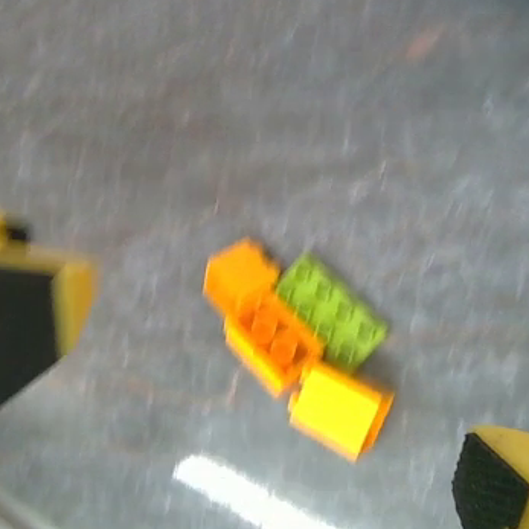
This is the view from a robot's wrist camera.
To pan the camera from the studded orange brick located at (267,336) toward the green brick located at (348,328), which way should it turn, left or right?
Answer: Right
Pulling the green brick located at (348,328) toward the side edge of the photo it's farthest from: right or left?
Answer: Left
